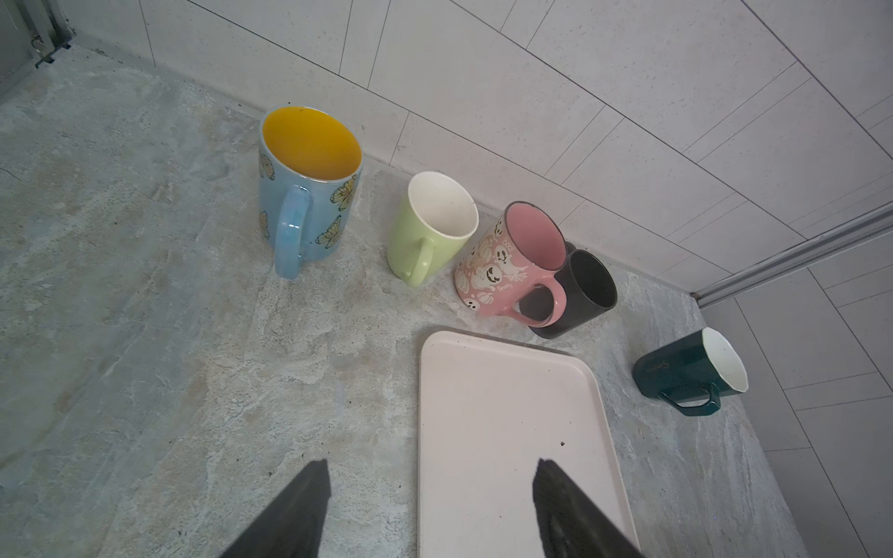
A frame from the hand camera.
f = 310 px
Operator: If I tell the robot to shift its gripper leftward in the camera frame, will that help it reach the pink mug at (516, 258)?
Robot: no
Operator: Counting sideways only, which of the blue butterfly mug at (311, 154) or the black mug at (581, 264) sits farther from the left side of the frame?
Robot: the black mug
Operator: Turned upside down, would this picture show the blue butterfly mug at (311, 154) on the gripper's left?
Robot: no
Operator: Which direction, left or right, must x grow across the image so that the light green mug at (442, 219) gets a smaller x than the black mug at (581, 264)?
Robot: right
